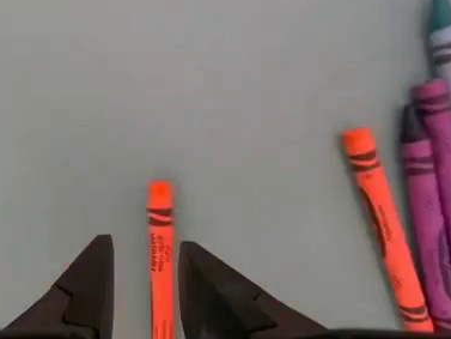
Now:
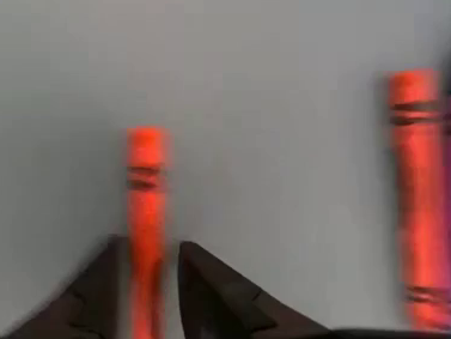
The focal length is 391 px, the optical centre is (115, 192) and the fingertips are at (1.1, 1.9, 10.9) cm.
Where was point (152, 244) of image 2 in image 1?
[168, 270]
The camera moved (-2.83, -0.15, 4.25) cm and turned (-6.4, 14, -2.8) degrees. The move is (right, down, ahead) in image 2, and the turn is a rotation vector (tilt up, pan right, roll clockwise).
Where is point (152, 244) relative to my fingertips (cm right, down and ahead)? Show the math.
Same point in image 1: (168, 270)
Lens distortion: small
With the camera's turn undone = (168, 270) rotated by (6.4, -14, 2.8) degrees = (69, 225)
Parallax in x = 69 - 152 = -83 px
Pixels from centre = 69 - 115 = -46 px
Depth = (focal length * move right - pixels from centre * move ahead) / parallax = (391 * (-2.83) - (-46) * 4.25) / (-83) = (-1106.53 - (-195.5)) / (-83) = -911.03 / (-83) = 11.0 cm
Right of the camera = (x - centre x) * depth / focal length = (152 - 115) * 11.0 / 391 = 1.0 cm
Down from the camera = (y - centre y) * depth / focal length = (244 - 192) * 11.0 / 391 = 1.5 cm
Offset = (right, down, depth) - fingertips = (1.0, 1.5, 11.0) - (1.1, 1.9, 10.9) = (-0.1, -0.4, 0.1) cm
Between the fingers? yes
